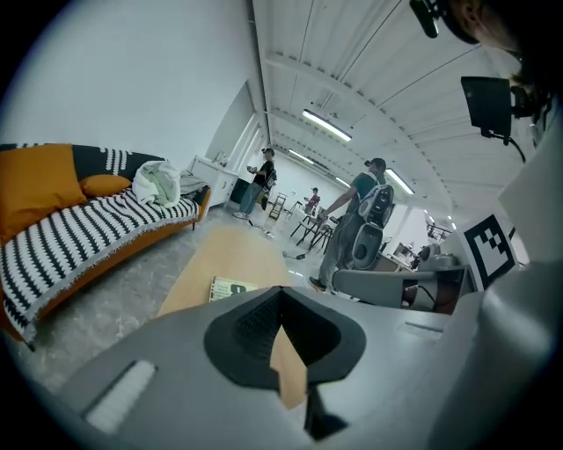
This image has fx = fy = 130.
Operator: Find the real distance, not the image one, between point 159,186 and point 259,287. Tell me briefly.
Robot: Around 1.03 meters.
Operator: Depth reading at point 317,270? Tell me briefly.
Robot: Close to 2.12 meters.
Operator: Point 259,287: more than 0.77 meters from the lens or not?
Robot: No
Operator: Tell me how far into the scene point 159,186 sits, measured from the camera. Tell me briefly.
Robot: Close to 0.78 meters.
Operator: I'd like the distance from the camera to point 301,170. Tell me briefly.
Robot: Maybe 4.44 meters.
